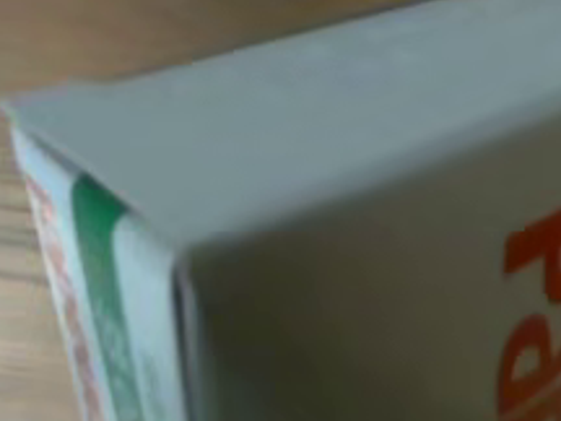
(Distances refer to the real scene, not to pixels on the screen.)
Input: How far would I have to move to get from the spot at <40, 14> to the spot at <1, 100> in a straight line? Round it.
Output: 1 inch.
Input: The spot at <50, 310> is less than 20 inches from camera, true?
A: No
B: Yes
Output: B: Yes
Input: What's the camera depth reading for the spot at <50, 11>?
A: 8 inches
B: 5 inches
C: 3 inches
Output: A: 8 inches
